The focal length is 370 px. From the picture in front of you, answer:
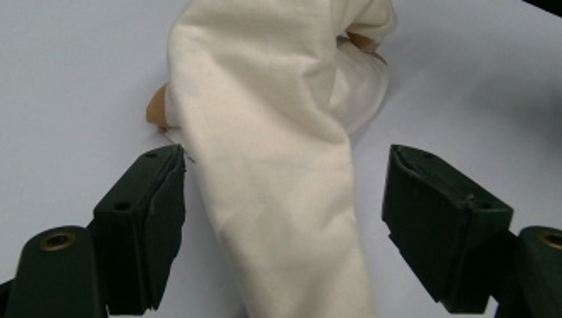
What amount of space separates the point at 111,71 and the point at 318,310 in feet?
0.583

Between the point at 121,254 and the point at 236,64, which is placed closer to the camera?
the point at 121,254

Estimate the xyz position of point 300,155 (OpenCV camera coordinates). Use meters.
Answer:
(0.008, -0.001, 0.155)

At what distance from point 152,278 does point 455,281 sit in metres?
0.064

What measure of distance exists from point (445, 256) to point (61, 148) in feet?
0.569

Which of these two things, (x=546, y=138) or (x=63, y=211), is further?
(x=546, y=138)

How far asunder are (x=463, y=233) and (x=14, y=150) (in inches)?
7.51

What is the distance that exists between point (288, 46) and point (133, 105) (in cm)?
9.7

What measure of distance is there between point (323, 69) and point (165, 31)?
136 millimetres

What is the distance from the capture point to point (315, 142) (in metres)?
0.161

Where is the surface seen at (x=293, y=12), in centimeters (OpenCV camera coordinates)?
(0.5, -6.1, 15.3)

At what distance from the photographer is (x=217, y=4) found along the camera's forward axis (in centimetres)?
15.6

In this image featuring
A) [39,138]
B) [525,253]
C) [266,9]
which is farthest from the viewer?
[39,138]

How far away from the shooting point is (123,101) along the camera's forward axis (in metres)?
0.200

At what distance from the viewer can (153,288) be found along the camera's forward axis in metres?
0.076

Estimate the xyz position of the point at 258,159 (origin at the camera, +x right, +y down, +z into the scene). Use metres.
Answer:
(-0.009, 0.000, 0.144)

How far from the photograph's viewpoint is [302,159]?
6.08 inches

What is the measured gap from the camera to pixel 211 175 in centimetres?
12.6

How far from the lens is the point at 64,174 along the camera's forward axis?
0.544 ft

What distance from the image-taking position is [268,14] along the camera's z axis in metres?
0.152

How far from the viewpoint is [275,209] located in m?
0.138

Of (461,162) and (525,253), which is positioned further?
(461,162)

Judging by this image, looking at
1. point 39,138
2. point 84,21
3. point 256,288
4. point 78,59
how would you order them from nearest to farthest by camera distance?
point 256,288 < point 39,138 < point 78,59 < point 84,21
